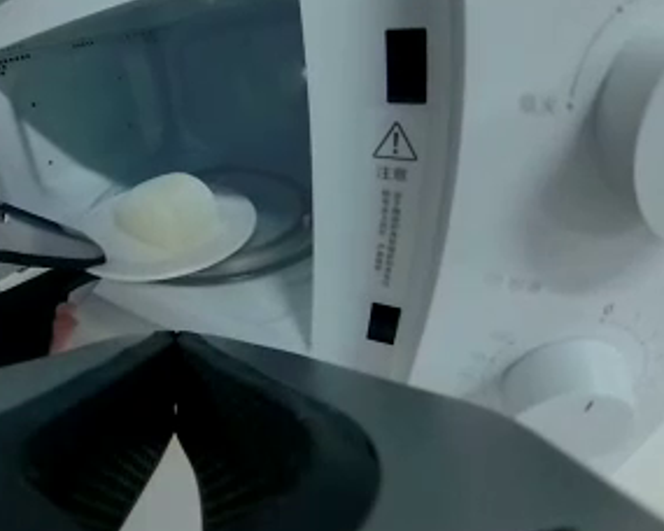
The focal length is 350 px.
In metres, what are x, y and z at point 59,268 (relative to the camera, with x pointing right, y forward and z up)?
(-0.156, 0.170, -0.012)

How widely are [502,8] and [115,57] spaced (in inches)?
15.67

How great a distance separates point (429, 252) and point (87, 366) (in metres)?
0.113

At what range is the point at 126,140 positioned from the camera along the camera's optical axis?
0.353 metres

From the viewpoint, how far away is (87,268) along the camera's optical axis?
7.40 inches

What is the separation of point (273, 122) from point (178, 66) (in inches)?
5.81

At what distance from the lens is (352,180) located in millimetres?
123

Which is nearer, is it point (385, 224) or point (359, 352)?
point (385, 224)

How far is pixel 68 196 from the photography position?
29.2cm

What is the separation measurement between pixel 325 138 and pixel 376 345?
0.098m

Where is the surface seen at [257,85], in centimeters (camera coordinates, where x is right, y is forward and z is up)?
(-7.3, 35.6, 20.0)

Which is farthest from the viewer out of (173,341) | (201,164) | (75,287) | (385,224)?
(201,164)

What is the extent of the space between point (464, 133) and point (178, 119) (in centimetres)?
43.1

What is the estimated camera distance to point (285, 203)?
0.992 ft

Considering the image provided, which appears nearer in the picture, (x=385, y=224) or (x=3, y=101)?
(x=385, y=224)

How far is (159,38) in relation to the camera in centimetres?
33.1

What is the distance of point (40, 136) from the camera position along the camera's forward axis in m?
0.244

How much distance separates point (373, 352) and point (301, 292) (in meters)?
0.068

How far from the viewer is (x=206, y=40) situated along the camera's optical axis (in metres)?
0.332

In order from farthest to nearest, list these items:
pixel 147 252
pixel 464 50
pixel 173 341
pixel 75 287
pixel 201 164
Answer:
pixel 201 164 > pixel 147 252 > pixel 75 287 > pixel 173 341 > pixel 464 50

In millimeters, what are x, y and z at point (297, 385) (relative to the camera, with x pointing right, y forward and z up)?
(-7, 85, -28)

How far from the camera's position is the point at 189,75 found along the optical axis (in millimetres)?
364
